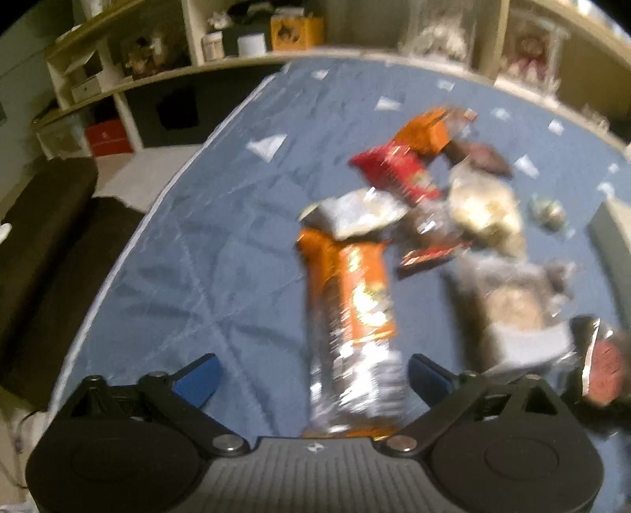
I want to know how far the spot at pixel 326,316 is from the camera. I need it in centimetres. Answer in JSON.
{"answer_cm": 15.8}
How far into the scene is the spot at pixel 116,265, counting from the camera in centimetres? Answer in JSON.
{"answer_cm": 21.8}
The spot at pixel 544,330 is it farther from camera than the spot at pixel 150,129? Answer in JSON.
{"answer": false}
Checking: how far is the spot at pixel 511,274 from my camera right now in centimetres? Answer in JSON.
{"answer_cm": 16.5}
From where the camera stands, is the spot at pixel 346,265 or the spot at pixel 125,124 closer? Answer in JSON.
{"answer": "spot at pixel 346,265"}
dist the spot at pixel 544,330 to the spot at pixel 511,274 in centimetres? Answer in JSON.
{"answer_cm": 4.5}
